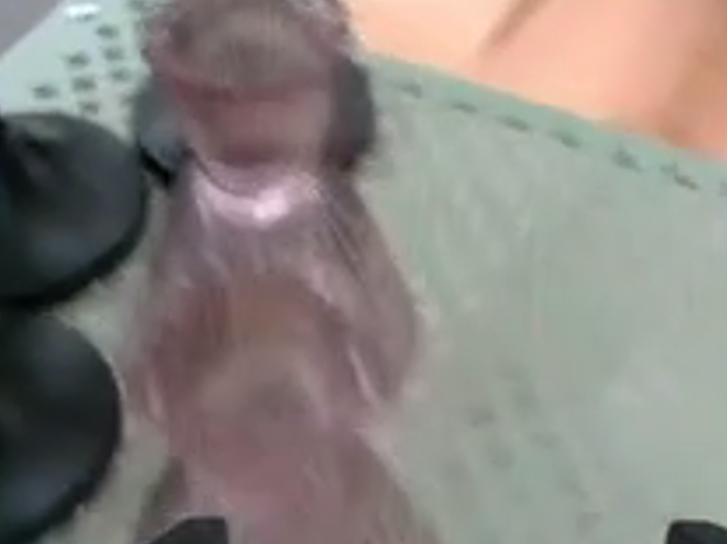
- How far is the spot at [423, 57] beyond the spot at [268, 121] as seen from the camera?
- about 0.337 meters
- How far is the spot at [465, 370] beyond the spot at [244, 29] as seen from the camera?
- about 0.051 meters
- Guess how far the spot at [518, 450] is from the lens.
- about 0.244 meters
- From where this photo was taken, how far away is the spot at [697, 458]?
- about 0.243 meters
